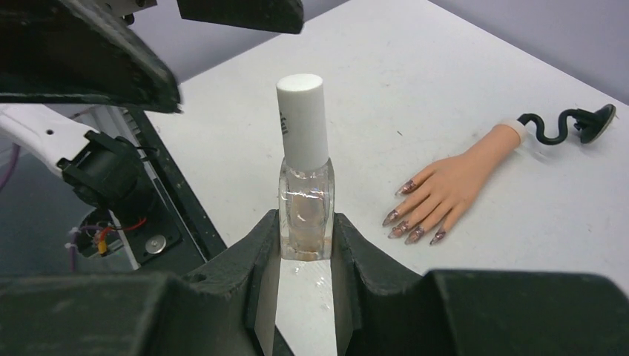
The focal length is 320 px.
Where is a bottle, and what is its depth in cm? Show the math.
Location: (306, 172)
Opposite edges: (304, 74), (307, 260)
Apparent size = √((307 − 304)² + (260 − 74)²) = 186 px
Real size ≈ 6.5 cm
Depth = focal length × real size ÷ apparent size = 320 × 6.5 ÷ 186 = 11.2 cm
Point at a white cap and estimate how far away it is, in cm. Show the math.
Location: (300, 87)
Opposite edges: (298, 74), (306, 170)
Apparent size = √((306 − 298)² + (170 − 74)²) = 96 px
Real size ≈ 3.1 cm
Depth = focal length × real size ÷ apparent size = 320 × 3.1 ÷ 96 = 10.3 cm
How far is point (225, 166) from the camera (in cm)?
55.3
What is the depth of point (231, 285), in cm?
6.5
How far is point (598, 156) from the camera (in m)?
0.51
